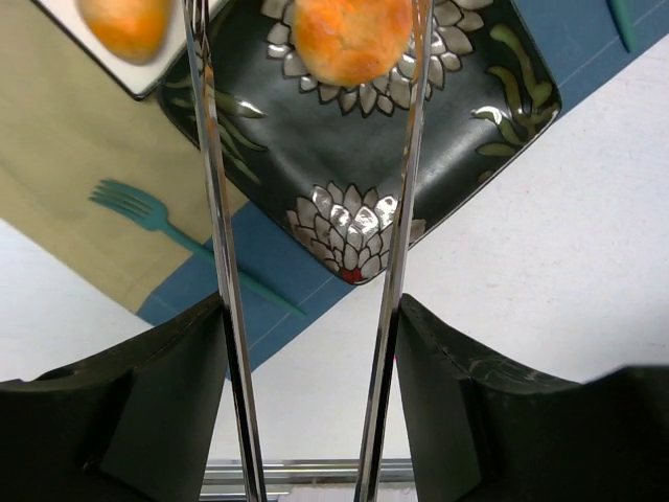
depth check: the spot at pixel [550, 321] vs the spot at pixel [29, 433], which is farther -> the spot at pixel [550, 321]
What's the range from the camera to the spot at pixel [507, 46]? -> 9.9 inches
Find the white plate. Give the pixel, then the depth in inches. -> [137, 75], 9.1 inches
depth from camera for the round orange bread roll at [350, 38] -> 8.5 inches
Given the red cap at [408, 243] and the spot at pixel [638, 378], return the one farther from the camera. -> I can't tell, because I don't see any red cap.
